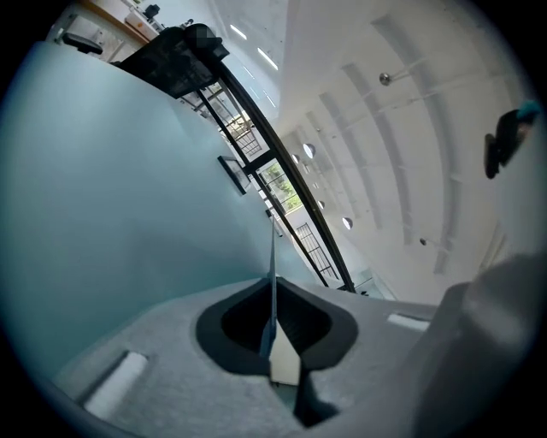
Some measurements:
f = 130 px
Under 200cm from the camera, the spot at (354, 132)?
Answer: no
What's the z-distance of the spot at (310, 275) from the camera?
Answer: 79.2cm
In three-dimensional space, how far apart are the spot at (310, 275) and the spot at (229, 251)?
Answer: 74.9cm
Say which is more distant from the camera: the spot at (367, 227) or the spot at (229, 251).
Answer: the spot at (367, 227)
